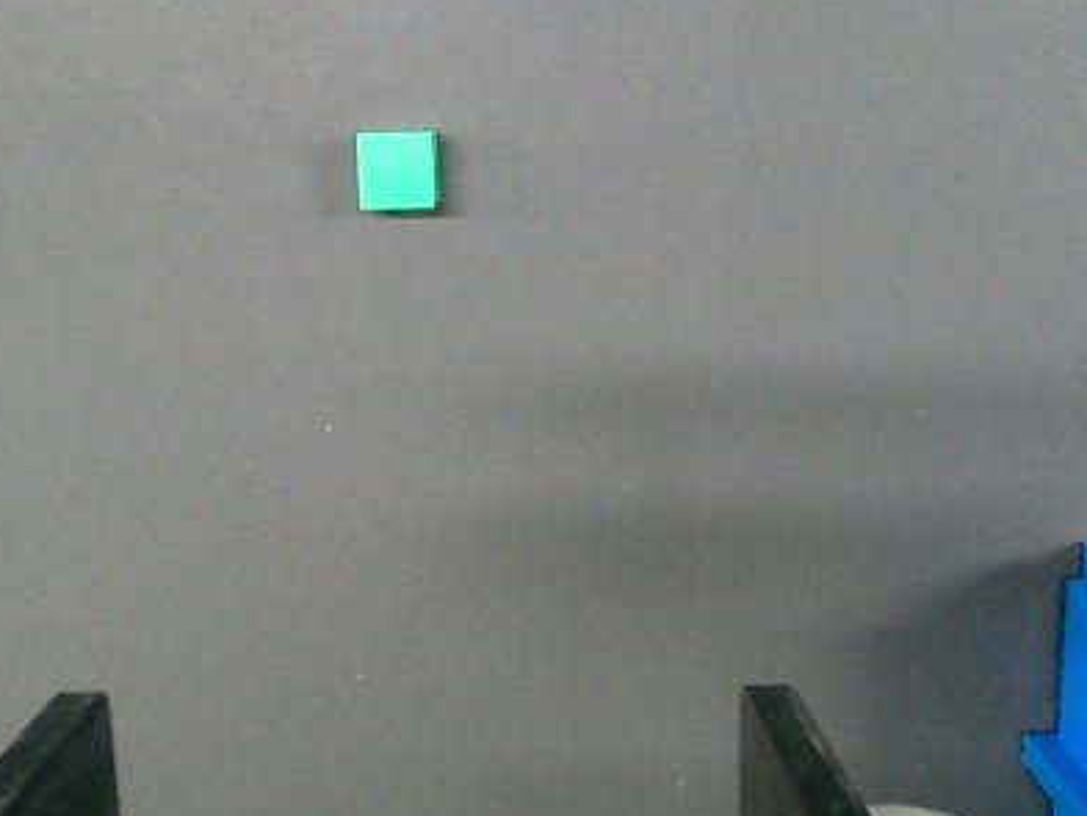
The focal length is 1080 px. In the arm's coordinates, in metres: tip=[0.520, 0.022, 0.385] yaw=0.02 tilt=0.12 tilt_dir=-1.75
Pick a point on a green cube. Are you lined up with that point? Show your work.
Green cube: at (394, 161)
Where the gripper would land: (495, 319)
Offset right in the picture ≈ -0.045 m
Offset up in the picture ≈ 0.081 m
Picture right, in the arm's axes = (cos(yaw), sin(yaw)) = (cos(0.02), sin(0.02)) = (1.000, 0.020)
Picture up, in the arm's axes = (-sin(yaw), cos(yaw)) = (-0.020, 1.000)
Move = offset right × picture right + offset up × picture up = -0.045 × (1.000, 0.020) + 0.081 × (-0.020, 1.000) = (-0.047, 0.080) m
Target = tip + move = (0.520, 0.022) + (-0.047, 0.080) = (0.473, 0.102) m
Length of the move = √((-0.047)² + 0.080²) = 0.093 m
Lined up (within 0.02 m)? 0.093 ≥ 0.02, so no
